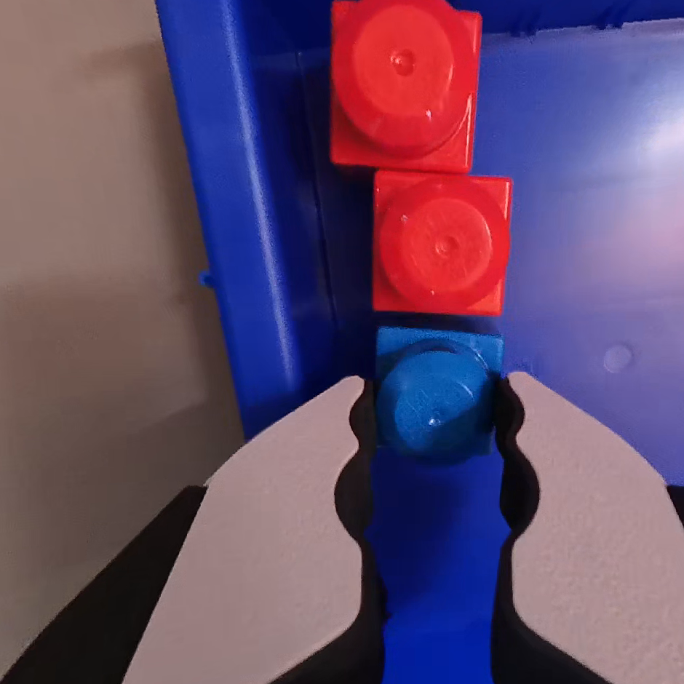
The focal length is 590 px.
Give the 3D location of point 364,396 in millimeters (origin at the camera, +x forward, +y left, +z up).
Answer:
(119, -6, -12)

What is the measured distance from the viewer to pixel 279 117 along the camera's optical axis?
14.5 centimetres

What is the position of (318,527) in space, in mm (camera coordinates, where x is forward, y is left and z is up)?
(84, 3, -28)

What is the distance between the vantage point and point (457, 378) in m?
0.12

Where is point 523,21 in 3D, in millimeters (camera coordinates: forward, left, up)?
(157, -48, 80)

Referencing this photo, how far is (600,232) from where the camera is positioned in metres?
0.17

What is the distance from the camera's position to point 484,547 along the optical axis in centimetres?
18.8

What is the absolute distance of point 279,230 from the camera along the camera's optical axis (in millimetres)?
134

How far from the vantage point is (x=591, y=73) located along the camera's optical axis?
163mm

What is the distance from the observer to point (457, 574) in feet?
0.63

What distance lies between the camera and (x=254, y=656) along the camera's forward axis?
0.07 meters

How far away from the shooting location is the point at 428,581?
192 mm
